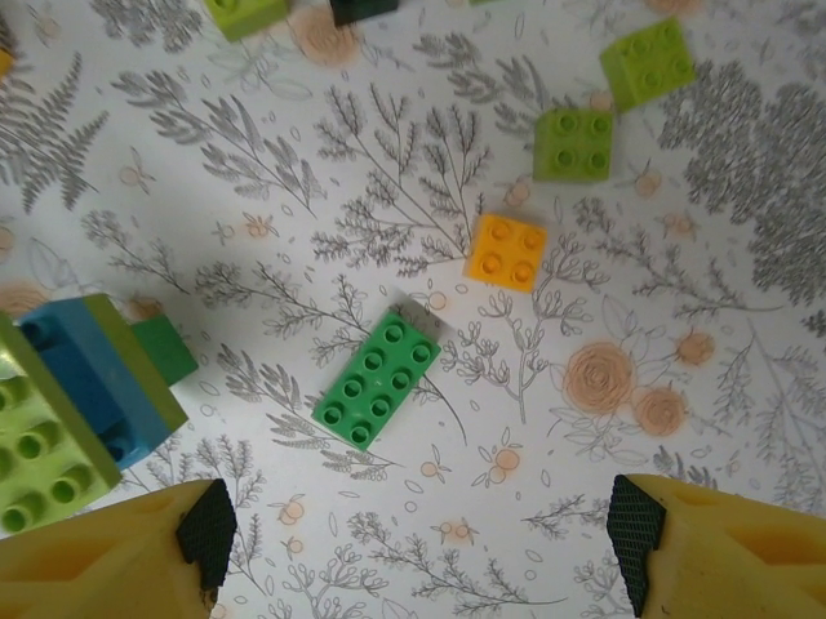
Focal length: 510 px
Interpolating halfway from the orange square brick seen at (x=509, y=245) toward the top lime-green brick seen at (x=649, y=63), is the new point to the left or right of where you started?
Right.
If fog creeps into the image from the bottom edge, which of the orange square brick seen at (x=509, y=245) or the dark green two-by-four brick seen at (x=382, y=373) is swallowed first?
The dark green two-by-four brick.
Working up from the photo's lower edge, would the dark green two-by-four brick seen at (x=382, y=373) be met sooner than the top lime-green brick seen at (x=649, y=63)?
Yes.
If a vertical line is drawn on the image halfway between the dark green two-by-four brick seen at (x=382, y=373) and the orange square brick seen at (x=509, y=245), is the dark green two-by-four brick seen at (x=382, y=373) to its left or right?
Left.
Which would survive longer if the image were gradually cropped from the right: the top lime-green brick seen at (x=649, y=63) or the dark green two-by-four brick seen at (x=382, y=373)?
The dark green two-by-four brick.
